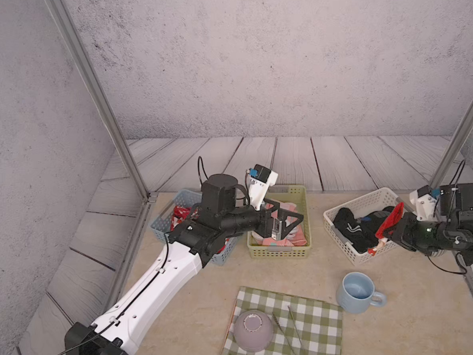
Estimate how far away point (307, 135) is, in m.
1.08
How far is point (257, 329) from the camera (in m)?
0.81
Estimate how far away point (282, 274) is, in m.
0.99
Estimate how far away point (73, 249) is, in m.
0.83
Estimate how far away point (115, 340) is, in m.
0.41
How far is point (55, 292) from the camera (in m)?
0.75
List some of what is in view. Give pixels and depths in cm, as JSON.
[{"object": "lilac ceramic bowl", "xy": [253, 329], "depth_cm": 80.7}, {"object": "green white checkered cloth", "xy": [305, 345], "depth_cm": 84.3}]
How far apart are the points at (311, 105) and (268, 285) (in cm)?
60.4
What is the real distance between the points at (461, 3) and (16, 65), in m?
1.07
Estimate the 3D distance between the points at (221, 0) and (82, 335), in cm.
81.3
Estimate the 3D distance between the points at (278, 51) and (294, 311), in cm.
76.3
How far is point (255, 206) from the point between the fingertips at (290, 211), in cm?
10.9
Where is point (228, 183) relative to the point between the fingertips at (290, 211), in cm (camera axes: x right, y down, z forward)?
-12.6, -4.9, -14.8
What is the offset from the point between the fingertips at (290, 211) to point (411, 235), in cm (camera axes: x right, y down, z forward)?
24.9, 5.2, -7.7
